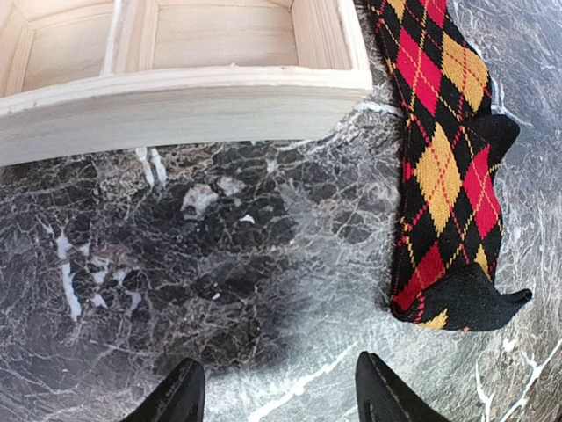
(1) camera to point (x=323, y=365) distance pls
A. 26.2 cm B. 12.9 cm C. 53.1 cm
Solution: B
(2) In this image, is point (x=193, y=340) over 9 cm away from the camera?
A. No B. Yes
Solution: B
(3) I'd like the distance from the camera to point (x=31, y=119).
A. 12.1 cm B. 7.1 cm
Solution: B
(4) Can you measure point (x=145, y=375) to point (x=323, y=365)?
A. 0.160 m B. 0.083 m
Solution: B
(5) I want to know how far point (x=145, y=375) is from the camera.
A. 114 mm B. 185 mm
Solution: A
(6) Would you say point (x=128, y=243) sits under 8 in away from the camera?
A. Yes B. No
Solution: A
